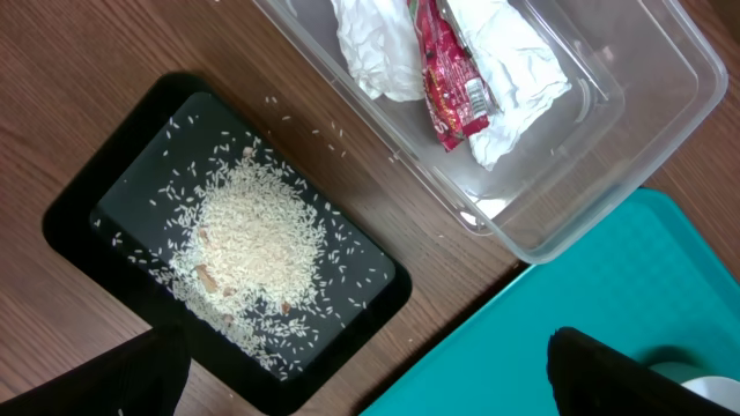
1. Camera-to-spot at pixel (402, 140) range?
33.5 cm.
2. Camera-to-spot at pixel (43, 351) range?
36.0 cm.
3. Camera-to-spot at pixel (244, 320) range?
36.3 cm.
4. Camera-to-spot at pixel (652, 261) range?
37.9 cm.
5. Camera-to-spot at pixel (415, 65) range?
31.2 cm.
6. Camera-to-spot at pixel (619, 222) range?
37.1 cm.
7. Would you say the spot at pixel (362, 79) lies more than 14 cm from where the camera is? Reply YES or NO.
YES.
